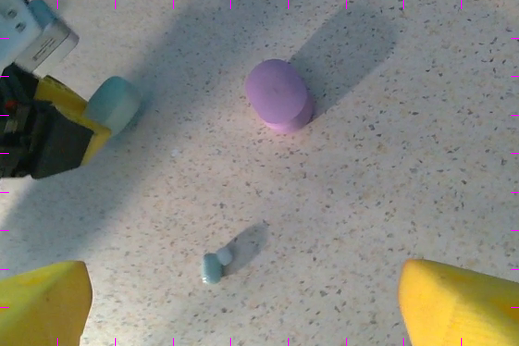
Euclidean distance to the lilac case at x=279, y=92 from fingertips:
18 cm.
